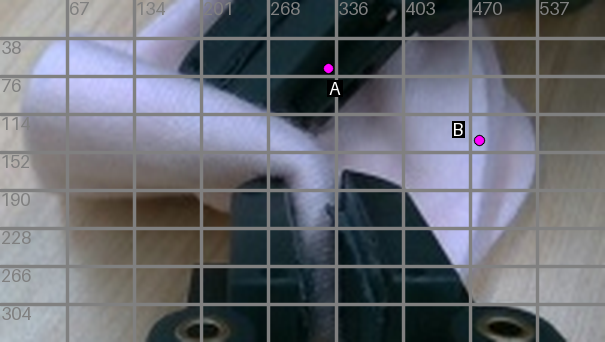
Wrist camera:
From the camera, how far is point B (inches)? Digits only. 4.8
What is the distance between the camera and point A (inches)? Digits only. 4.5
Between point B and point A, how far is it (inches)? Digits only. 1.2
